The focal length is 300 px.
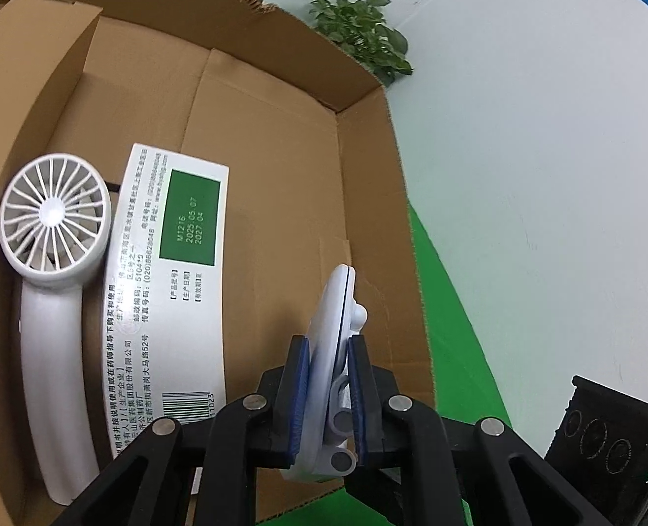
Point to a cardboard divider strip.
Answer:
(10, 160)

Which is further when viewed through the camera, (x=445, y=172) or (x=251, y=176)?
(x=445, y=172)

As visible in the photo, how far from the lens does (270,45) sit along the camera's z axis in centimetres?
23.8

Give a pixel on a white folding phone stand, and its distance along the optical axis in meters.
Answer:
(338, 312), 0.128 meters

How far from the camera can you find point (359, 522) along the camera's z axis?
0.584 ft

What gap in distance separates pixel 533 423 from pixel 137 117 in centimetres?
76.5

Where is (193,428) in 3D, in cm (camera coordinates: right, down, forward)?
(-3.8, 4.8, 7.3)

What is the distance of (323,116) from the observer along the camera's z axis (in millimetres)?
334

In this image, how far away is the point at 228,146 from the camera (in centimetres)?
21.9

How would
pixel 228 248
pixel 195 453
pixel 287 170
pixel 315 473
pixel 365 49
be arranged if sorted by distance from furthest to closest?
pixel 365 49
pixel 287 170
pixel 228 248
pixel 315 473
pixel 195 453

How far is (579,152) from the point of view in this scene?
446mm

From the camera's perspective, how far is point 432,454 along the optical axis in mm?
61

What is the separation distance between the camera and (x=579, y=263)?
440mm

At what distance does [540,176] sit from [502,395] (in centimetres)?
48.2

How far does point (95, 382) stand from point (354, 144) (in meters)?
0.338

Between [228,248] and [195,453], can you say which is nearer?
[195,453]

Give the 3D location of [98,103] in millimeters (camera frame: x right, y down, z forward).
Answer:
(-159, -111, 145)

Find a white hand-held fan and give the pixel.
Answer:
(55, 238)

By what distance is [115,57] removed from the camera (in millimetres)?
154

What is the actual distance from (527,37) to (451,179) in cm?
52.2

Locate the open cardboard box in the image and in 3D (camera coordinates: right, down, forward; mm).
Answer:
(369,198), at (48, -68, 314)

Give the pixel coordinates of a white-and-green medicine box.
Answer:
(168, 277)
